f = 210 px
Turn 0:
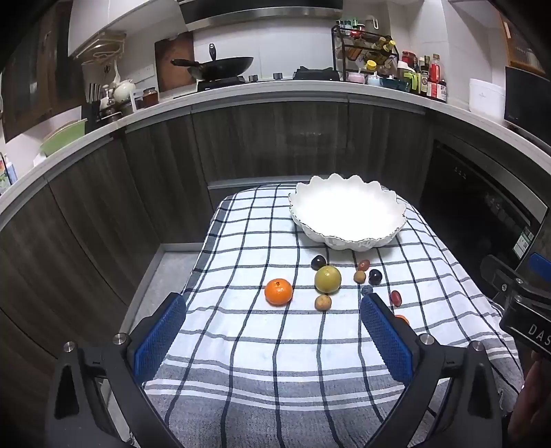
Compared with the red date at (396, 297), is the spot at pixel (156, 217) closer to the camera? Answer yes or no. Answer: no
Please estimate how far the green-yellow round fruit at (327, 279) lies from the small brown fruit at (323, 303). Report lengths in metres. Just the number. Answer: 0.04
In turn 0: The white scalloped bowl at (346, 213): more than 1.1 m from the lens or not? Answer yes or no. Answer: no
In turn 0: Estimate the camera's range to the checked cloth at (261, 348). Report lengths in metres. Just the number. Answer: 0.29
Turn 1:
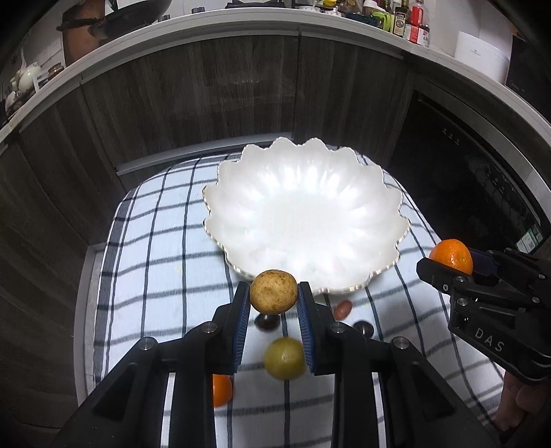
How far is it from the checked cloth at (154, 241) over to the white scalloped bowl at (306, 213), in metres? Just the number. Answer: 0.25
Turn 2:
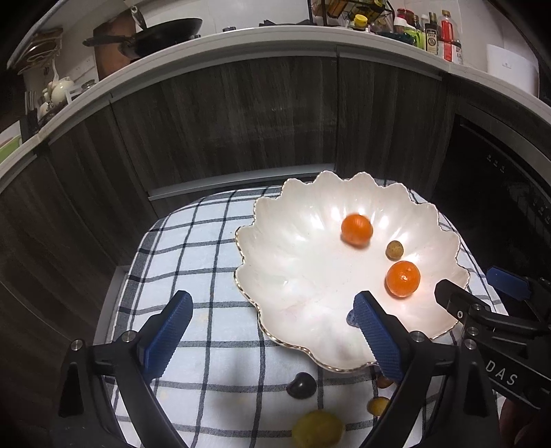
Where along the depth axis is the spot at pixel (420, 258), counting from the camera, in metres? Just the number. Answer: 0.25
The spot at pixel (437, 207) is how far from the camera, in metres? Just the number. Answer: 0.60
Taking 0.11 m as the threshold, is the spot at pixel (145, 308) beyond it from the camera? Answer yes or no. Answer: yes
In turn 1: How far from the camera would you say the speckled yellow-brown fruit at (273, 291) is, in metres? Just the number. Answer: 0.11
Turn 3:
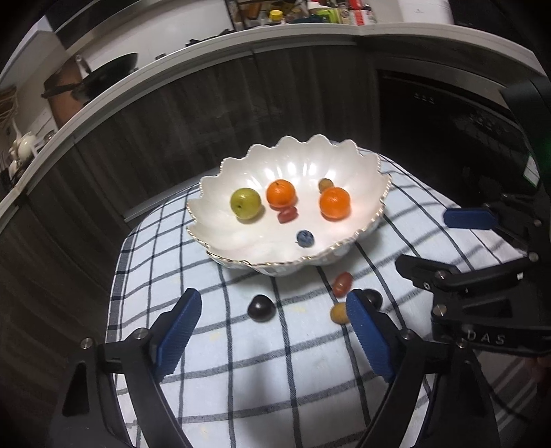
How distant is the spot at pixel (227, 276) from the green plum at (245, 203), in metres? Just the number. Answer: 0.11
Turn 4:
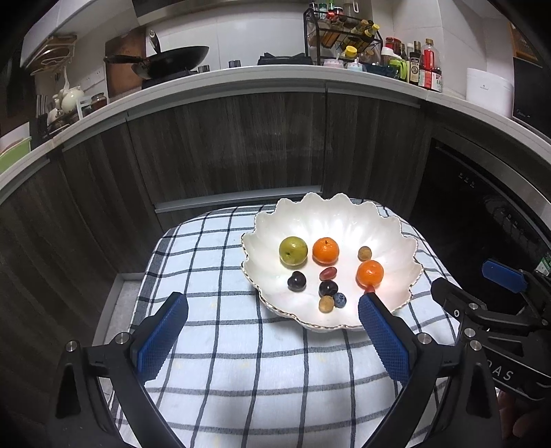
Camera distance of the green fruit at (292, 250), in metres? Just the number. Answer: 0.34
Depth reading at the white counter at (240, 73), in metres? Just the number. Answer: 0.42
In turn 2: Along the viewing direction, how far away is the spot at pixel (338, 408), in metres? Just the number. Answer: 0.15
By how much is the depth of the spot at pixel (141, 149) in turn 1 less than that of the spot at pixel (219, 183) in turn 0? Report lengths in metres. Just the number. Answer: 0.36
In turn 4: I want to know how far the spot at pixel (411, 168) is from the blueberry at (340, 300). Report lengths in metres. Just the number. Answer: 0.67
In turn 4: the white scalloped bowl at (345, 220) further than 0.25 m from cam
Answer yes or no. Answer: yes
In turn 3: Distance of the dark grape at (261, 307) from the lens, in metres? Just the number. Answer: 0.21
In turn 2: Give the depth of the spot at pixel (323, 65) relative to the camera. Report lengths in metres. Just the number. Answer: 0.37
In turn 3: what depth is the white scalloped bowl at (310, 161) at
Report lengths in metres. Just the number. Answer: 0.37
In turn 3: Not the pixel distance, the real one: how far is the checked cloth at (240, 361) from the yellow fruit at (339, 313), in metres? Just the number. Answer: 0.11
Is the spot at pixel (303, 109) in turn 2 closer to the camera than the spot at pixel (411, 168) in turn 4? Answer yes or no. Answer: yes
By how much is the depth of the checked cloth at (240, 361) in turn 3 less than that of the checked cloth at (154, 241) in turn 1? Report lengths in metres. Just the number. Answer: 0.11
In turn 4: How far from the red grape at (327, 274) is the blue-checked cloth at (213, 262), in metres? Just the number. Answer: 0.20
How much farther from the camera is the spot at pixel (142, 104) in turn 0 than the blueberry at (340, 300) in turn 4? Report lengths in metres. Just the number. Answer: 0.68
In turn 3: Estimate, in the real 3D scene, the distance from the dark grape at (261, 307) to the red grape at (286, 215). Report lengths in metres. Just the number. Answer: 0.14
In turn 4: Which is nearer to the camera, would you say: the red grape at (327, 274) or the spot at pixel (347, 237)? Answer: red grape at (327, 274)
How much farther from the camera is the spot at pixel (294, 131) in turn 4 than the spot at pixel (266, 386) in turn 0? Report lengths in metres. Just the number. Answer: 0.32
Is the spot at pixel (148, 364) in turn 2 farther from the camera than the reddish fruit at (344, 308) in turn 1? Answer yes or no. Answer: no
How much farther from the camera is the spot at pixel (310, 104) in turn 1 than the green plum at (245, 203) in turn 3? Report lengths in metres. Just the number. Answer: 0.23
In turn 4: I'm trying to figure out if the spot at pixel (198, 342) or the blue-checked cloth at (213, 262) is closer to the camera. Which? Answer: spot at pixel (198, 342)
